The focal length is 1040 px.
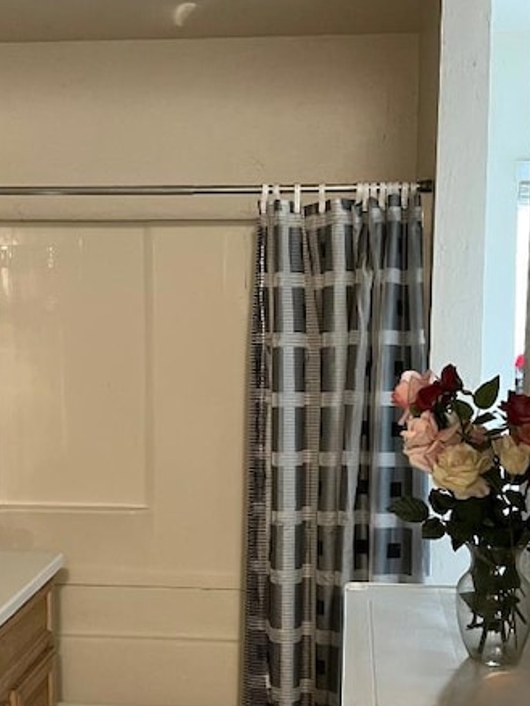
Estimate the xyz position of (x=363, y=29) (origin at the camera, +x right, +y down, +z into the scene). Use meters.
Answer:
(0.30, -0.97, 3.22)

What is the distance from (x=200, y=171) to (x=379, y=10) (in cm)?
76

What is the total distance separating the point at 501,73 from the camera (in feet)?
11.5

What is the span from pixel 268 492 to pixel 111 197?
3.87 feet

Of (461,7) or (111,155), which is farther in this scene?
(111,155)

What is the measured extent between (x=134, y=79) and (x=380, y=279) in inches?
45.9

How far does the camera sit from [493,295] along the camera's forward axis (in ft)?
11.8

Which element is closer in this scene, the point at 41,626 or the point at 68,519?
the point at 41,626

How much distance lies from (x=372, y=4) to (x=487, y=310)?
3.81ft

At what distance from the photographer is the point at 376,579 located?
8.96 feet

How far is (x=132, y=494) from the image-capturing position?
350cm

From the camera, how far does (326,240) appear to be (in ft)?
9.15

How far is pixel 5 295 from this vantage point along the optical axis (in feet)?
11.4

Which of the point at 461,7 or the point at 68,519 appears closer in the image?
the point at 461,7

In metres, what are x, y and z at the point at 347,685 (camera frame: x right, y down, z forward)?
(0.14, 0.55, 1.70)

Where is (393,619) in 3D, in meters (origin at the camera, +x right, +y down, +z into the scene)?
(0.25, 0.53, 2.03)

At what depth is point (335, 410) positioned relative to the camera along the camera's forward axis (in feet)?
9.05

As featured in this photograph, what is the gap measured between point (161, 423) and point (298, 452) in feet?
2.70

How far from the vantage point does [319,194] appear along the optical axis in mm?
2792

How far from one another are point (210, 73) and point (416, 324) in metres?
1.15

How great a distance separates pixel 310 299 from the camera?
9.20 ft
